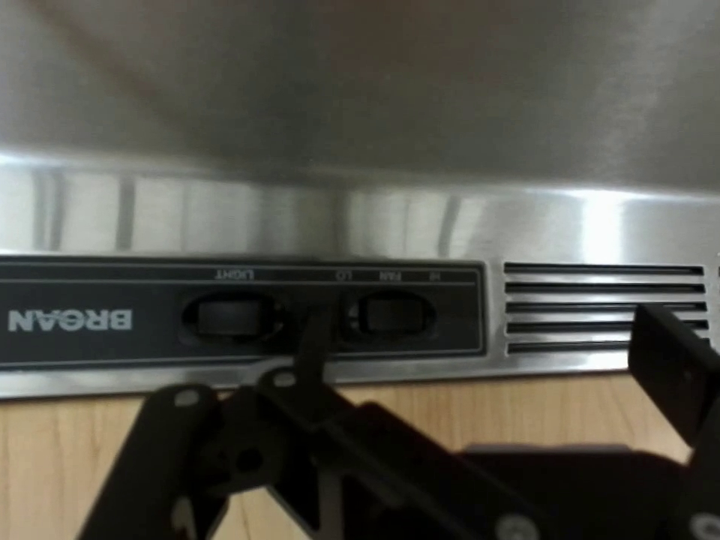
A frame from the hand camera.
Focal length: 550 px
Seen from the camera, the spot at pixel (x=112, y=87) lies at a depth of 13 cm.
The 3D distance between the FAN switch at (x=393, y=314) and the LIGHT rocker switch at (x=229, y=317) comes to 5 cm.
From where the picture was taken, the LIGHT rocker switch at (x=229, y=317) is about 15 cm away.
Taking depth into account, the spot at pixel (x=13, y=279) and the spot at pixel (x=112, y=87) are 6 cm apart.
The distance of the spot at pixel (x=51, y=379) from the spot at pixel (x=647, y=108) is about 17 cm.
In this image, the depth of the FAN switch at (x=393, y=314) is roughly 16 cm.
The camera sees the spot at pixel (x=675, y=406) at a depth of 13 cm.
